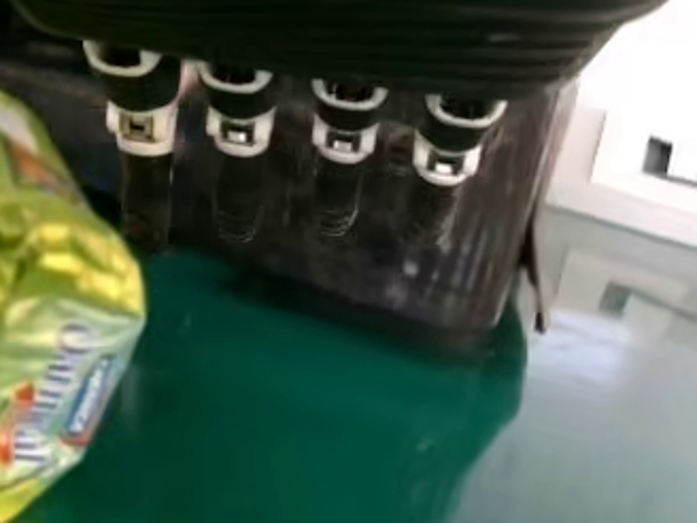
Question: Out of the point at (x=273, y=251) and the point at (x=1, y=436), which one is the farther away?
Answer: the point at (x=273, y=251)

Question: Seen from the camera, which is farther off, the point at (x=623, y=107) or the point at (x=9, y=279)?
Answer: the point at (x=623, y=107)

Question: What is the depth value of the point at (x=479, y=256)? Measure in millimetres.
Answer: 225mm

